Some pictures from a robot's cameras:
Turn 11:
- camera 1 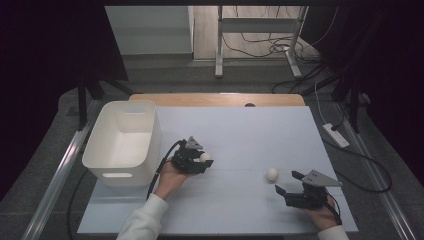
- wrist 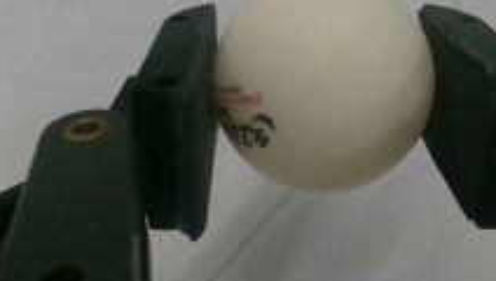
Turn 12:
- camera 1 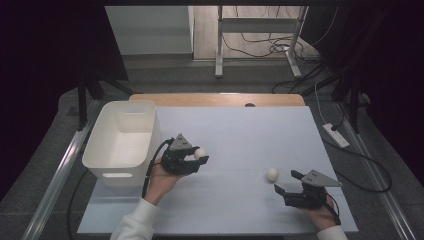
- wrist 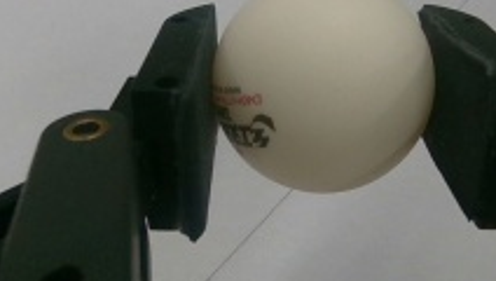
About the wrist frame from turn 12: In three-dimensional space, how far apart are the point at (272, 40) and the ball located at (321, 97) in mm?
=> 15 millimeters.
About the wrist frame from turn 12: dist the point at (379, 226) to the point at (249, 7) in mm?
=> 127 millimeters.
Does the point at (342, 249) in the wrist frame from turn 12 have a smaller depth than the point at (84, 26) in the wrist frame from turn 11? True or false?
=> False.
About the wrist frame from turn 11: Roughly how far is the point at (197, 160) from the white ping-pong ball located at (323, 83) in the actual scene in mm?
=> 27 millimeters.
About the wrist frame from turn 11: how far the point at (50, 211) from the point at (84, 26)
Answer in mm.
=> 116 millimeters.
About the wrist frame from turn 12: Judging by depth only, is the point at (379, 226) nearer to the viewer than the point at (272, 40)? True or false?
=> False.
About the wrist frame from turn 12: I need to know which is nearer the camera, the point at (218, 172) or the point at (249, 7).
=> The point at (249, 7).
